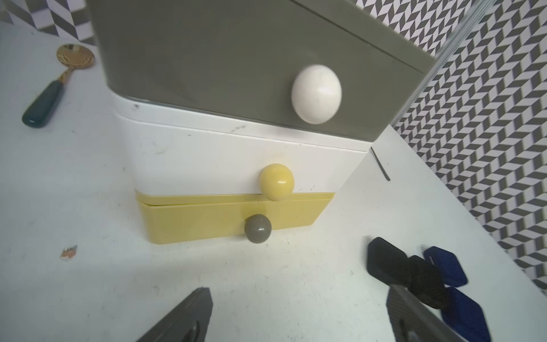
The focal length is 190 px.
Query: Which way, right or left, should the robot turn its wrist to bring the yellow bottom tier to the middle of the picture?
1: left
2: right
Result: 1
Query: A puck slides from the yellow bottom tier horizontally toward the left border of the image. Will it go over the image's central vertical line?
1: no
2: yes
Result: 1
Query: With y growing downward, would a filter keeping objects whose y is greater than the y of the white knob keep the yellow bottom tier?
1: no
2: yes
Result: 2
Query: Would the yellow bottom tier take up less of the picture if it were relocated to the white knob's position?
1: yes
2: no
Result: 2
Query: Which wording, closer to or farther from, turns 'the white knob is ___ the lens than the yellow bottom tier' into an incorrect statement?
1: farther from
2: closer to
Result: 1
